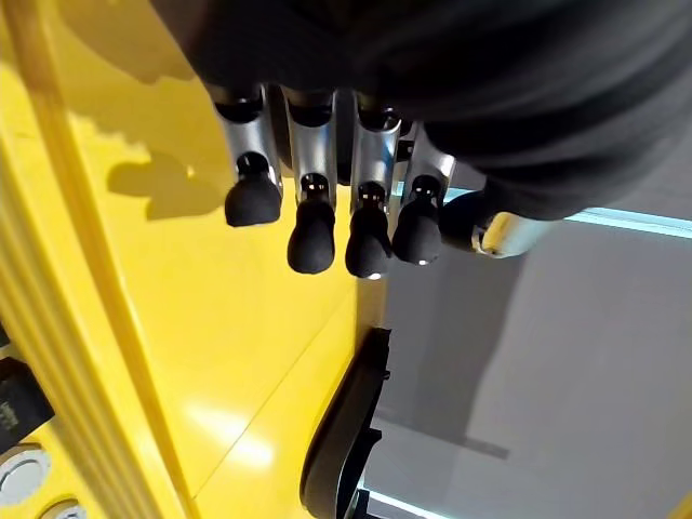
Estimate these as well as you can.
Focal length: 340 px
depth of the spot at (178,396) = 0.17m
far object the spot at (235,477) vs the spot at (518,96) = the spot at (235,477)
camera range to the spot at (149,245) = 0.14m
